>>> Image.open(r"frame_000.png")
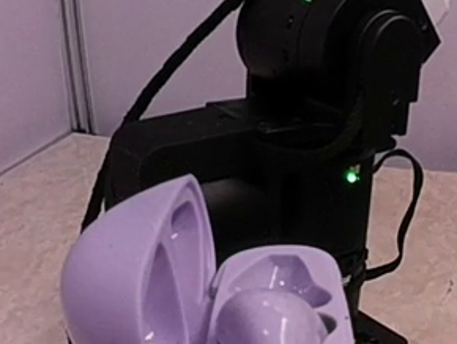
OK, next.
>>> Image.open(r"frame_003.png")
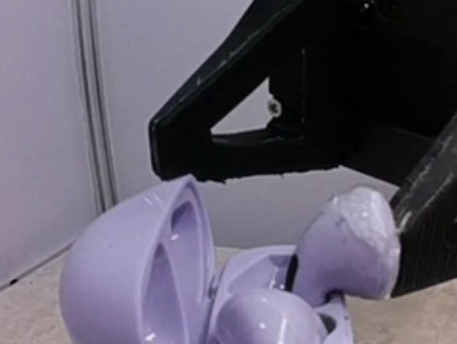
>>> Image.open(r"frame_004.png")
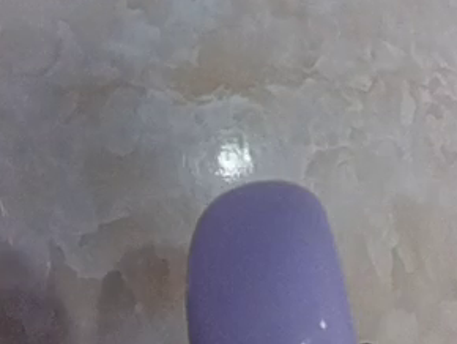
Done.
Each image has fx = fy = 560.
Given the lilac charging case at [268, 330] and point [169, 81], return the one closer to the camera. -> Looks like the lilac charging case at [268, 330].
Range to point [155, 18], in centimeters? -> The depth is 15.3cm.
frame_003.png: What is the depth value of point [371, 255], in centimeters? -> I'd estimate 8.1cm.
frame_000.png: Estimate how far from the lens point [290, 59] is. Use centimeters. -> Close to 22.6cm.
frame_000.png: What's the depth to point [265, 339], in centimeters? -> Maybe 6.4cm.
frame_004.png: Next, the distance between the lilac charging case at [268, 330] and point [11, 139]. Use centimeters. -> roughly 8.6cm
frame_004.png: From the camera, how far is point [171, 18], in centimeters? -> Looks like 15.5cm.
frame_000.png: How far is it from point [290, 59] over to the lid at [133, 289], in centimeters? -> Around 17.7cm, point to point.
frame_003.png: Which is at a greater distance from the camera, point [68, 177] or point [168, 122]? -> Point [68, 177] lies farther out.
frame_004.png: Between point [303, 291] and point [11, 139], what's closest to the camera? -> Point [303, 291], I think.
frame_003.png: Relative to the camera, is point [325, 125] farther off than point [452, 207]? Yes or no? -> yes
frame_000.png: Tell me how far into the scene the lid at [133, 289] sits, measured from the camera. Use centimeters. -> 6.4cm, roughly.
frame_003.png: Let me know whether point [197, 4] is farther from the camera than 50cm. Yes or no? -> yes
